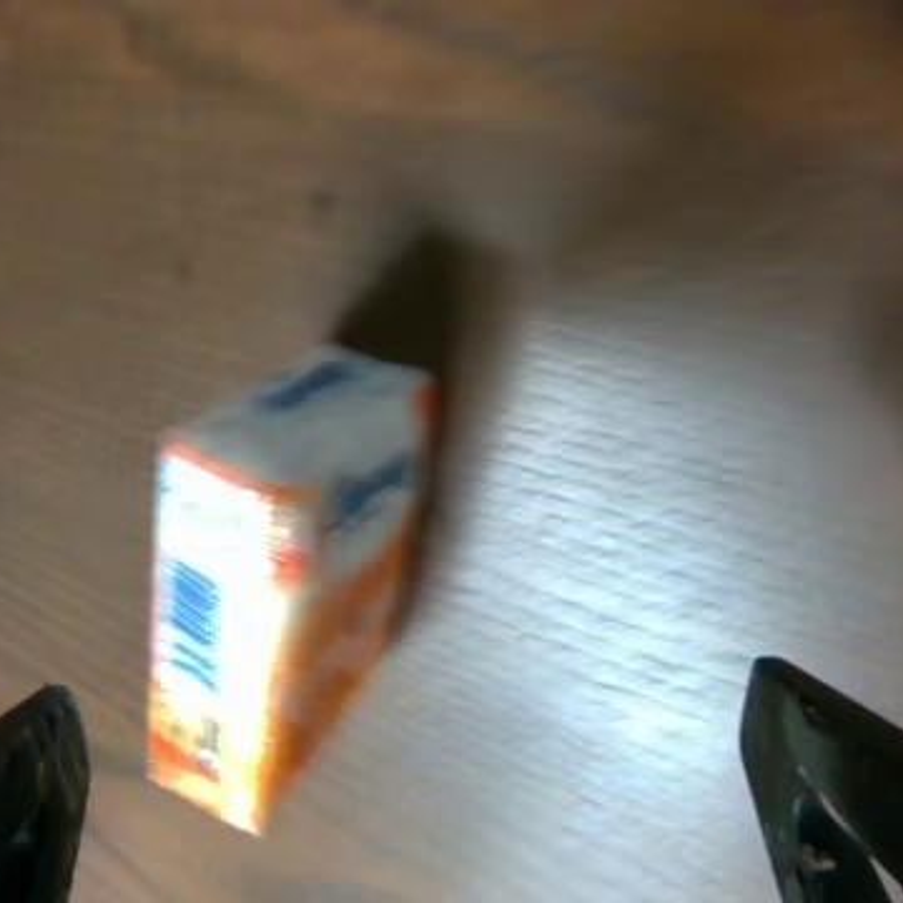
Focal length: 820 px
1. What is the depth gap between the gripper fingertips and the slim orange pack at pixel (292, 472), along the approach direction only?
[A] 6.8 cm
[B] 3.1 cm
B
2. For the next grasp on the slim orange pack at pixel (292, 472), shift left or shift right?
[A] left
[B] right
A
